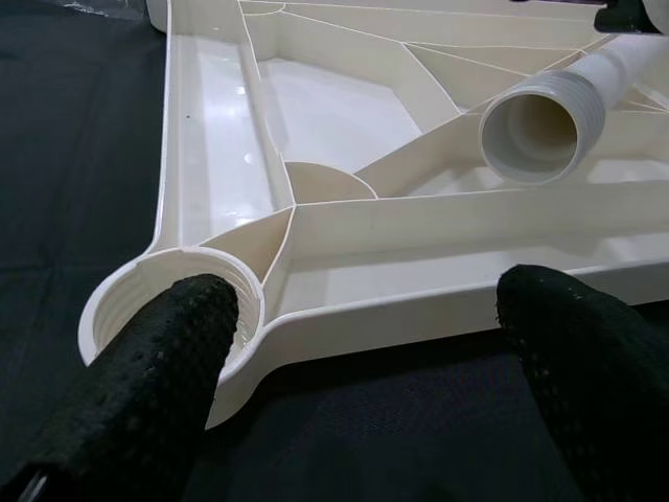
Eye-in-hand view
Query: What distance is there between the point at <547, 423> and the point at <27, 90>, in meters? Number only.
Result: 0.313
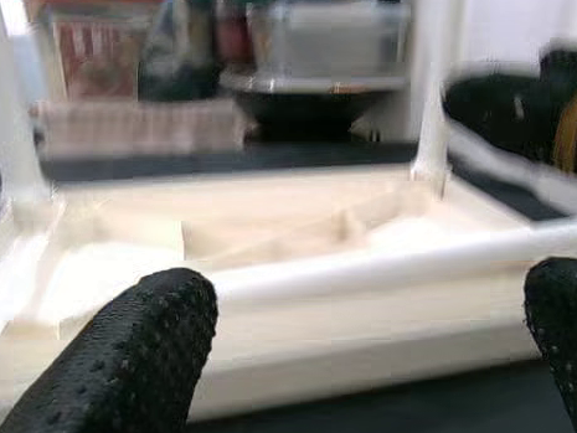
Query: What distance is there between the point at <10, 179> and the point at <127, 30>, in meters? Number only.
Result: 0.742
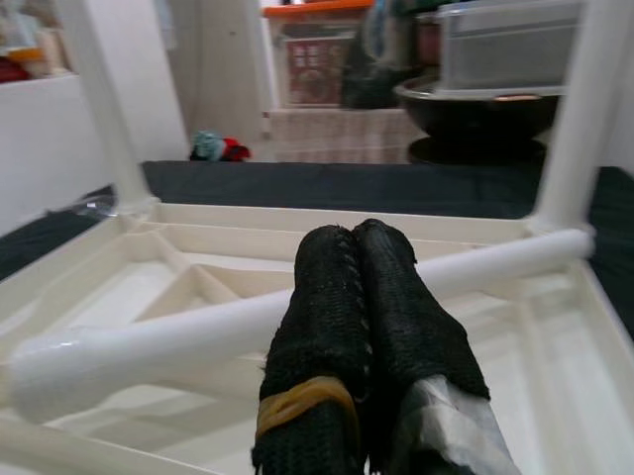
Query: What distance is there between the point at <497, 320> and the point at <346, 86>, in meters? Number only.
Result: 0.857
